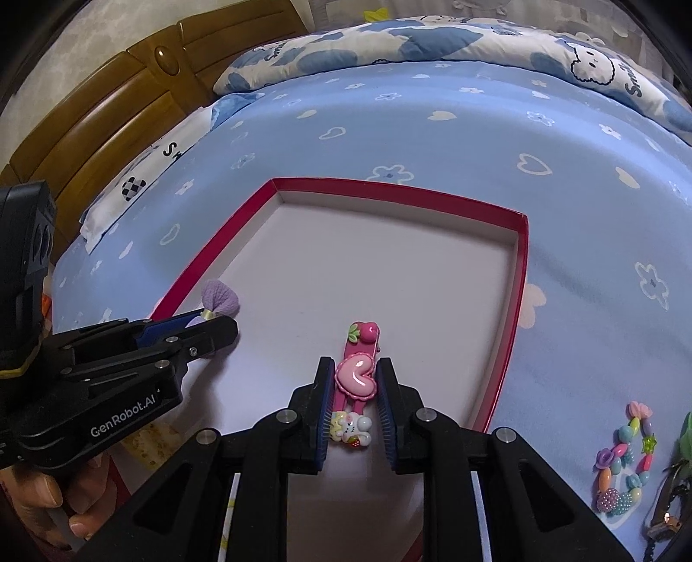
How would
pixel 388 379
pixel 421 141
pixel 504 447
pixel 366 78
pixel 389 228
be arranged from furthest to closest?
pixel 366 78 > pixel 421 141 > pixel 389 228 > pixel 388 379 > pixel 504 447

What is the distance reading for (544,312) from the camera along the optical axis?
0.400ft

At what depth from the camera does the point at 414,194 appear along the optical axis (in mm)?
168

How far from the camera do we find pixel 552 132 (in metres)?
0.208

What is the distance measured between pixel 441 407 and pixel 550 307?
86 mm

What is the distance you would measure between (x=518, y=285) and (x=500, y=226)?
5.2 cm

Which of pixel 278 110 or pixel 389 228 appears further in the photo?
pixel 278 110

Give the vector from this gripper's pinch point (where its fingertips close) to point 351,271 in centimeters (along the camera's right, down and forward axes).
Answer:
(-0.1, -5.3, 4.0)

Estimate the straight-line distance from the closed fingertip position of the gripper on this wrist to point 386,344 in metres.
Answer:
0.022

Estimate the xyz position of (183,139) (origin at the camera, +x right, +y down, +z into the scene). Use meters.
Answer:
(-0.475, -0.446, 0.548)

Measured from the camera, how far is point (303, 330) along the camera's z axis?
0.507ft

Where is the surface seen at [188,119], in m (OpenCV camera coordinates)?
(-0.584, -0.638, 0.664)

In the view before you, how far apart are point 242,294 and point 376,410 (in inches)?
4.95

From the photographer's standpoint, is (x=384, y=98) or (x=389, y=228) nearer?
(x=389, y=228)

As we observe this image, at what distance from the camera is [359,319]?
0.489 feet

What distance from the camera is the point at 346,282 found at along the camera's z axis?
166 millimetres

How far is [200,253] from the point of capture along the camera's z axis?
18.3cm

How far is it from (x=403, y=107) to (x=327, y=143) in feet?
0.434

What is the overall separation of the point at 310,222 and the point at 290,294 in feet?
0.226

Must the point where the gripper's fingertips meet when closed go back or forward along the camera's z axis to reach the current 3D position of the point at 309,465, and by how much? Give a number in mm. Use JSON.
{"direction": "back", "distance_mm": 68}

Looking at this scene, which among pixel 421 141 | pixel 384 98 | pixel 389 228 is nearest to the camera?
pixel 389 228

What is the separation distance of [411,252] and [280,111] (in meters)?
0.510

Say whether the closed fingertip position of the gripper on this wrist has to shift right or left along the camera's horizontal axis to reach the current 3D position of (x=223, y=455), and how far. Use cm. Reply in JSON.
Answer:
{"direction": "left", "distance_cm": 3.7}

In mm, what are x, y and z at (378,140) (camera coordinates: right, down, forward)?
(31, -177, 263)

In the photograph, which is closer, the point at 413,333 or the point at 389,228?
the point at 413,333

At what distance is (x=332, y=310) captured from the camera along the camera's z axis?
157 millimetres

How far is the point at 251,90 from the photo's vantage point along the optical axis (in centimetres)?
76.3
